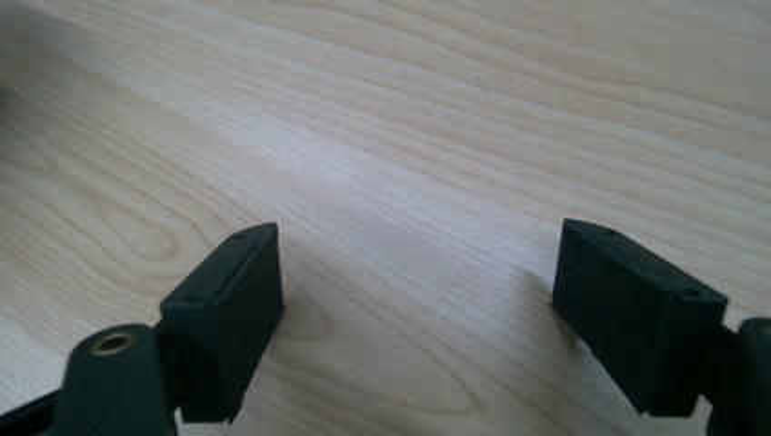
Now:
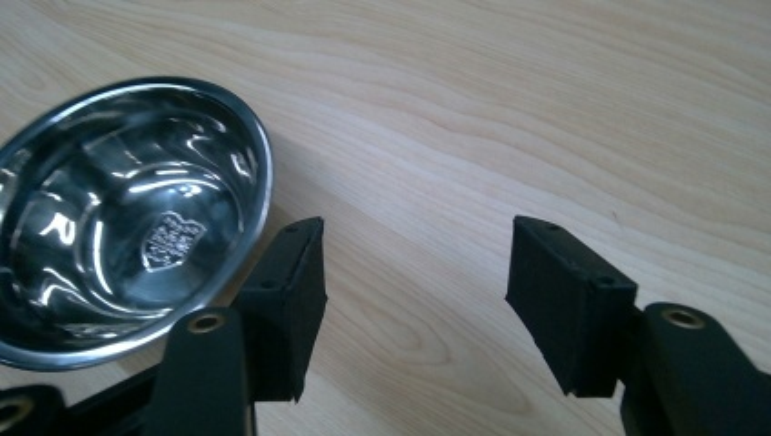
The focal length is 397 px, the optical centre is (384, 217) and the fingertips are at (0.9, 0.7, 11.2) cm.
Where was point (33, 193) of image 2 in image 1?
out of view
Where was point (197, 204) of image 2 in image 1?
out of view
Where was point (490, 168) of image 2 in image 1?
[320, 37]
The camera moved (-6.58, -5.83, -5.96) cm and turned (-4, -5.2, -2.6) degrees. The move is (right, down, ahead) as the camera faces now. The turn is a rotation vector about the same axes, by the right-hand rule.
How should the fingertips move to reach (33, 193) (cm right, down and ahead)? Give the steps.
Match in image 1: out of view, so can't triangulate
Depth ≈ 18.5 cm
Right of the camera ≈ -16.6 cm
Down from the camera ≈ -1.1 cm
From the fingertips = (right, down, depth) - fingertips = (-16.6, -1.1, 18.5) - (0.9, 0.7, 11.2) = (-17.5, -1.8, 7.3) cm
Would the fingertips close on that exact spot? no
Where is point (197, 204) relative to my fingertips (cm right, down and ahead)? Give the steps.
Match in image 1: out of view, so can't triangulate
Depth ≈ 21.0 cm
Right of the camera = (x - centre x) * depth / focal length = (197 - 384) * 21.0 / 397 = -9.9 cm
Down from the camera = (y - centre y) * depth / focal length = (204 - 217) * 21.0 / 397 = -0.7 cm
From the fingertips = (right, down, depth) - fingertips = (-9.9, -0.7, 21.0) - (0.9, 0.7, 11.2) = (-10.8, -1.4, 9.8) cm
Would the fingertips close on that exact spot? no
